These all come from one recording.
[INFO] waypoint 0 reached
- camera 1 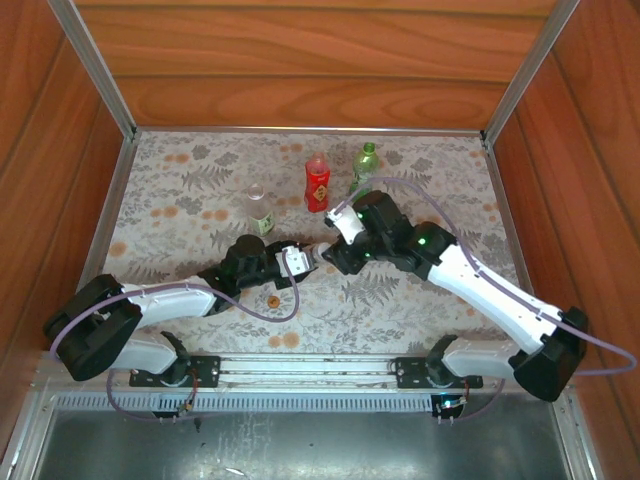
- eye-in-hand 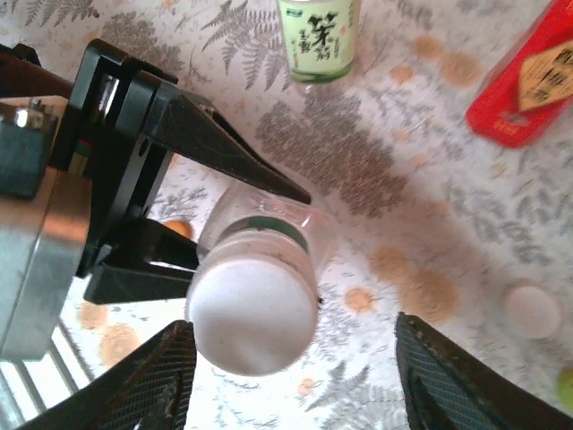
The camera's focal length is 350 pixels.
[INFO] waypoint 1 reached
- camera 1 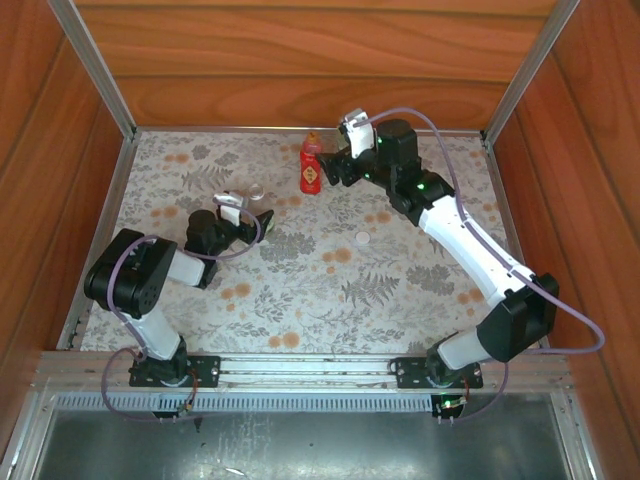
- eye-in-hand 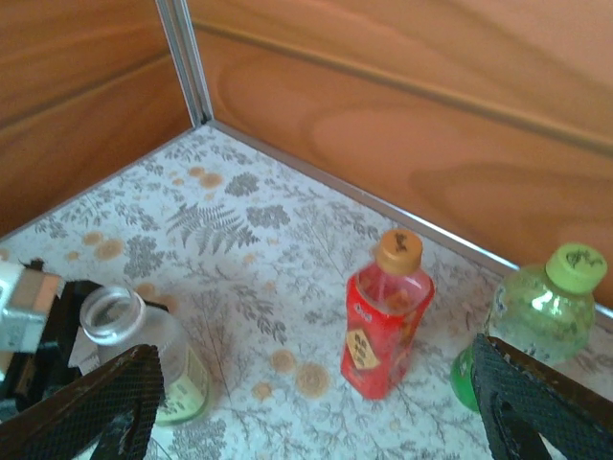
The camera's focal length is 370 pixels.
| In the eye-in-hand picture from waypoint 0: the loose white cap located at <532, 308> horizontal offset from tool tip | 0.185 m to the right |
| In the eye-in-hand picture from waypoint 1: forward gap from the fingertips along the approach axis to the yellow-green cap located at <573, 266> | 0.130 m |
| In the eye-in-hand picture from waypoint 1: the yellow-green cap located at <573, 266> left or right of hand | right |
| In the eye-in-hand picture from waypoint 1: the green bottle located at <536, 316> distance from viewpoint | 0.263 m |
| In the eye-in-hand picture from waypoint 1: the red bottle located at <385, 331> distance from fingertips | 0.198 m |
